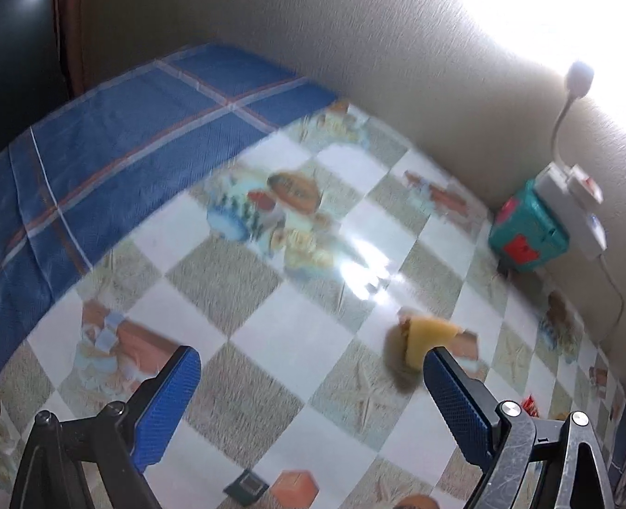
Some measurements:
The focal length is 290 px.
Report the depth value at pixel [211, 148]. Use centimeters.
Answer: 25.5 cm
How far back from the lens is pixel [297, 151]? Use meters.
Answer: 0.282 m
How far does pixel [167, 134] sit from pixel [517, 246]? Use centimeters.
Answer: 40.8 cm
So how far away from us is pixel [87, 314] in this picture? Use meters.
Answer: 0.152 m
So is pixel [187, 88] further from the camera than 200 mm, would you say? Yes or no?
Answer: yes
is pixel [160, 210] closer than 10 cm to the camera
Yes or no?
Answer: no
